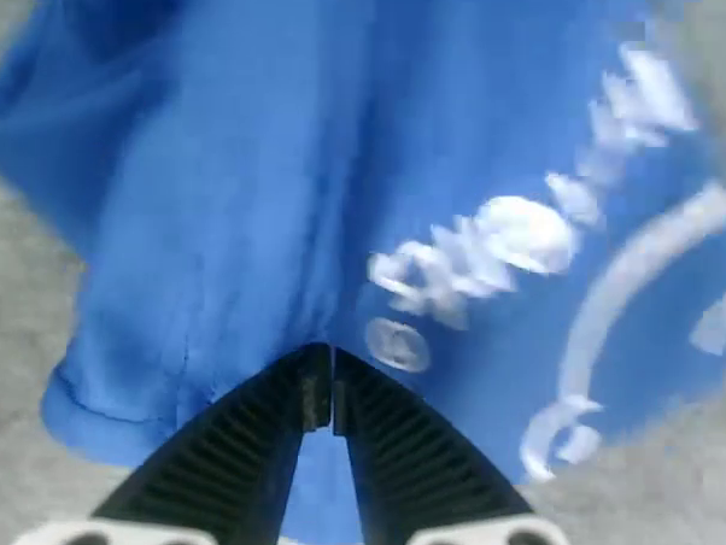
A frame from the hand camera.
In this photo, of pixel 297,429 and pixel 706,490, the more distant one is pixel 706,490.
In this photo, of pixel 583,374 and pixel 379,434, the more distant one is pixel 583,374.
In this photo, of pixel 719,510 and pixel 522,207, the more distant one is pixel 719,510.
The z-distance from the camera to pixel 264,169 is 114 mm.
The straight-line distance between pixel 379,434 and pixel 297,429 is 23 mm.
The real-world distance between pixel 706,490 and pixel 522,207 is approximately 130 mm.
